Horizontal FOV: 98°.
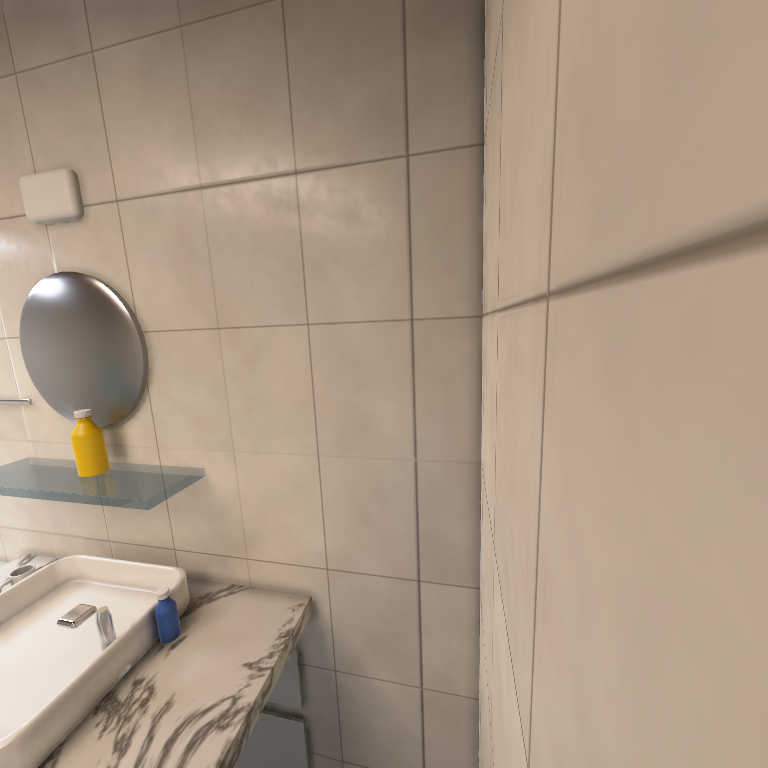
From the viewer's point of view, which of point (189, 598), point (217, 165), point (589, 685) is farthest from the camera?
point (189, 598)

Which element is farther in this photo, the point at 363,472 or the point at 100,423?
the point at 100,423

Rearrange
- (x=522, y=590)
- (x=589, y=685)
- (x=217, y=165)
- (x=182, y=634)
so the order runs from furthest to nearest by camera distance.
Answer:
(x=182, y=634), (x=217, y=165), (x=522, y=590), (x=589, y=685)

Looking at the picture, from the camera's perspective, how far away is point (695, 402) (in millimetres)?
68

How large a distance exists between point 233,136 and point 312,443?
737mm

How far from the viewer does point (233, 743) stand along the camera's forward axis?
0.615m

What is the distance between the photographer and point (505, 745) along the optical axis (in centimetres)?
36.2

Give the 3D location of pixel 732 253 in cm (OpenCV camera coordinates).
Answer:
(6.1, -2.3, 5.9)

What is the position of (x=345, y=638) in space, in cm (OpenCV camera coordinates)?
(-10.8, 71.5, 94.0)

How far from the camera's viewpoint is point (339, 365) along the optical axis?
0.800 metres

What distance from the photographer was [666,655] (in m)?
0.078

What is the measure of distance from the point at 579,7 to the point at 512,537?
1.127ft

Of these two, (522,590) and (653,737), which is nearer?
(653,737)

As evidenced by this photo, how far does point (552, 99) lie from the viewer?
0.566 feet

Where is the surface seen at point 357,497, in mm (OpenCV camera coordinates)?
(-68, 289, 852)

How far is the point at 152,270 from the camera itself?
2.843 ft

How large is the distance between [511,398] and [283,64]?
862mm

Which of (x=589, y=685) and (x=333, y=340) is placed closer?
(x=589, y=685)

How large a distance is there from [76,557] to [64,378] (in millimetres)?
543

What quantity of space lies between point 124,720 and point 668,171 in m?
1.077

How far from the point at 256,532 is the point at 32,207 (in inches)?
41.49

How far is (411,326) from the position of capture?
0.747 metres

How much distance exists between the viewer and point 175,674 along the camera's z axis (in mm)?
738
